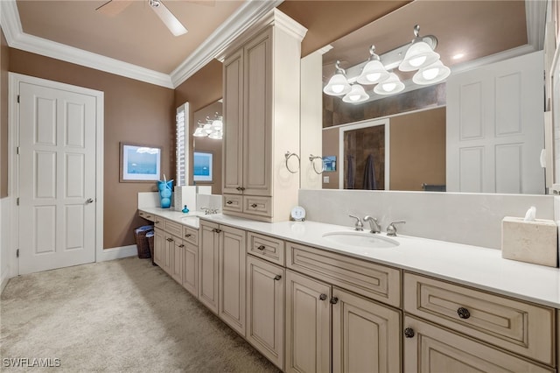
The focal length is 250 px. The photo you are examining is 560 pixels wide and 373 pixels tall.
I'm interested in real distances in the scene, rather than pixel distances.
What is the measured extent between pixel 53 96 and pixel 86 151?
0.78 meters

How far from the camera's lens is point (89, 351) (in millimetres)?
1743

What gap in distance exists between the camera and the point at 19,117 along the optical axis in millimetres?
3074

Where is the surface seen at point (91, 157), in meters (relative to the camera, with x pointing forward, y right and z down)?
(3.58, -2.72, -0.42)

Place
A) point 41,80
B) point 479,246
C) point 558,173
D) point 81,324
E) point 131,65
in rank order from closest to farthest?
point 558,173, point 479,246, point 81,324, point 41,80, point 131,65

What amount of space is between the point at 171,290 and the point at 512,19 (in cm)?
341

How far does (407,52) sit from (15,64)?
14.5 feet

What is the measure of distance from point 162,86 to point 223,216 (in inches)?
124

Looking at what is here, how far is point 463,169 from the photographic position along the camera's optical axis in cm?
139

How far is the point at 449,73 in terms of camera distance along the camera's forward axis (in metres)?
1.45

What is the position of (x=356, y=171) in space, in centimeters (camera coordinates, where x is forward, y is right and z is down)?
(187, 58, -12)

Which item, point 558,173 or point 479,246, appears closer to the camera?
point 558,173

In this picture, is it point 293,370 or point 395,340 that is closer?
point 395,340

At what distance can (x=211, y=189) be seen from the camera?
3.45 metres

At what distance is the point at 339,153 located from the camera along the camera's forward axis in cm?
201

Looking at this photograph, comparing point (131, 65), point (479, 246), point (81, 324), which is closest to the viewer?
point (479, 246)

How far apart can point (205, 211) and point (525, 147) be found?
123 inches

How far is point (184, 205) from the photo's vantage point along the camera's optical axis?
141 inches

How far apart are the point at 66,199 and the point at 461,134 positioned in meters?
4.46

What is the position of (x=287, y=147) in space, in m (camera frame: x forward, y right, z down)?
(2.11, 0.06, -0.33)

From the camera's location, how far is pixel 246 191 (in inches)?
87.7

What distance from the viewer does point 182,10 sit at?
2607 mm

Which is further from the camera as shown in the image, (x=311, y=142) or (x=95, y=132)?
(x=95, y=132)
